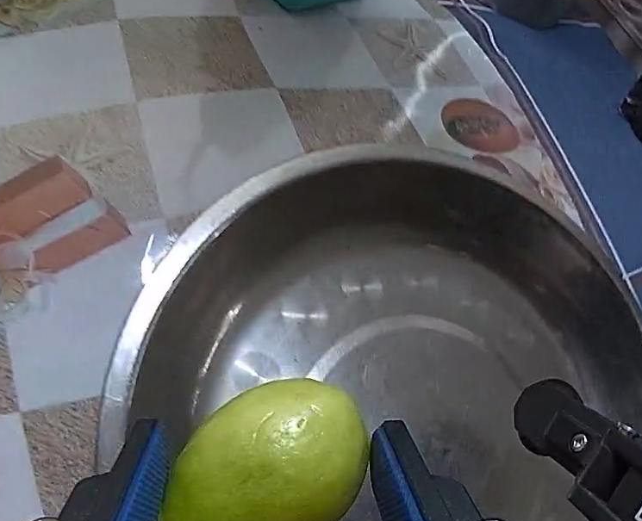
> Please report the distance between the lens and the steel bowl at (625, 306). (in centimeters) A rough figure will do.
22 cm.
> Tell me if the large green fruit at (263, 480) is beyond 20 cm from the camera. True or false?
False.
> What distance is pixel (136, 70) from the camera at in centimeters? A rough figure will do.
23 cm.
> What's the depth of pixel (505, 176) in this frame in centimeters? A rough figure will do.
22 cm.
> Quick one: depth of pixel (104, 249) in centimeters? A rough figure will do.
19 cm.
> Is pixel (255, 416) in excess of 6 cm from the lens? True or false?
True.
> what's the real distance the large green fruit at (263, 480) to the steel bowl at (625, 306)
(in centimeters) A rough figure will do.
19 cm.
